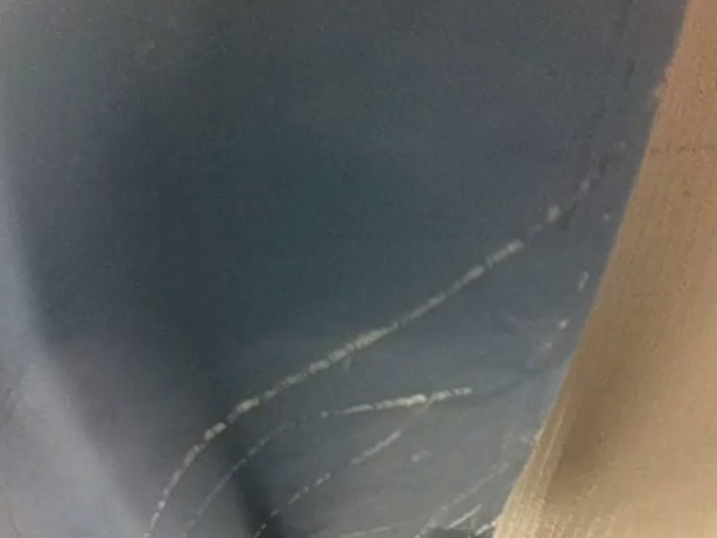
far object the spot at (626,13) vs the spot at (318,396) ... spot at (318,396)
sensor-to-spot at (92,357) distance (inches) ... 3.4
distance from camera to the spot at (689,178) (inches) ... 2.7
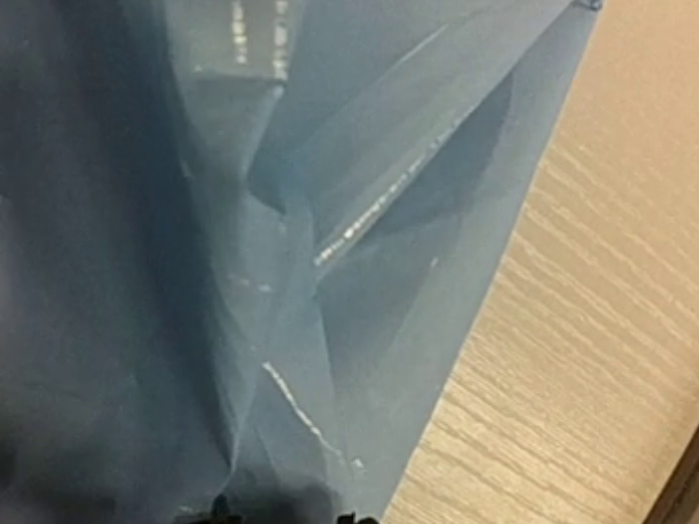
far object the spot at (645,95) vs the spot at (256,374) ... spot at (645,95)
sensor-to-spot at (254,380) distance (inches) ... 4.5
distance from camera to the spot at (414,502) (inches) ... 4.8
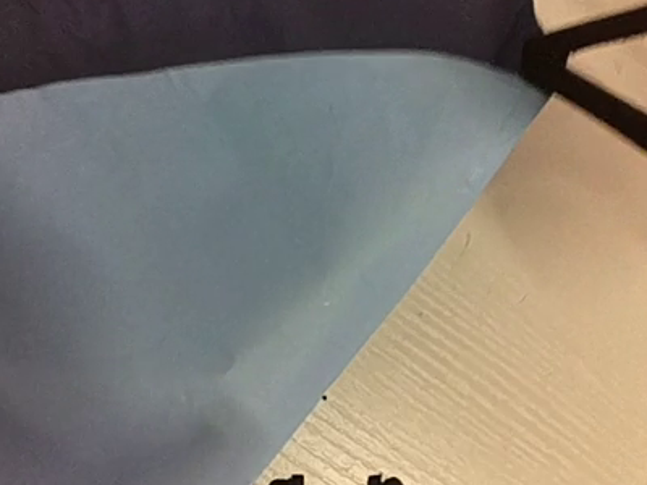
far object the spot at (450,201) vs the spot at (63,164) ... spot at (450,201)
sensor-to-spot at (175,42) distance (inches) ... 8.0
distance from camera to the spot at (198,398) (inches) ... 6.4
